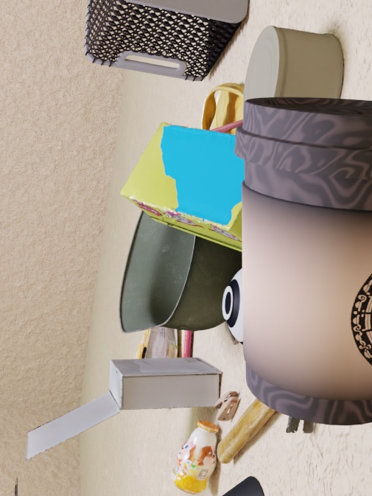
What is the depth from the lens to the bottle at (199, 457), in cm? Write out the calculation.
Edges: (213, 423), (183, 491)
True span across the line of sight: about 11.7 cm
Span in pixels = sqrt((213 - 183)^2 + (491 - 423)^2) = 74 px
Focal length: about 680 px
Distance = focal length * true span / span in pixels = 680 * 11.7 / 74 = 107.5 cm
